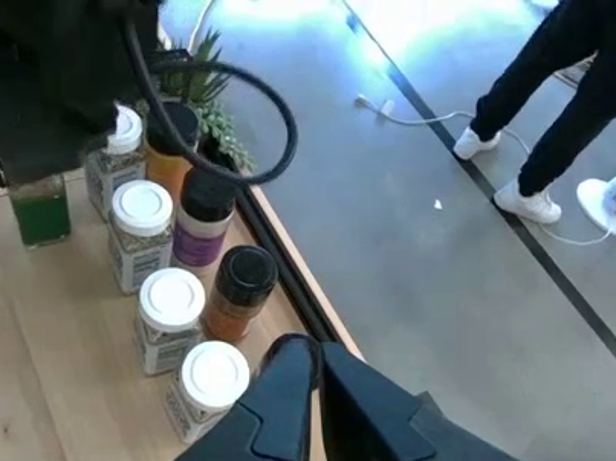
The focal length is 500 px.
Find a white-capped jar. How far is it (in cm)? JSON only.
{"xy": [173, 290], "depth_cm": 34.0}
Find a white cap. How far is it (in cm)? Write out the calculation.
Location: (142, 206)
Opposite edges: (112, 208), (171, 208)
Apparent size = 171 − 112 = 59 px
True size ≈ 4.3 cm
Depth = focal length × true size ÷ apparent size = 500 × 4.3 ÷ 59 = 36.4 cm
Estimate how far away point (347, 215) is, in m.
1.702
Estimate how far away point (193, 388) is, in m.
0.312
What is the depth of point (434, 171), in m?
1.928
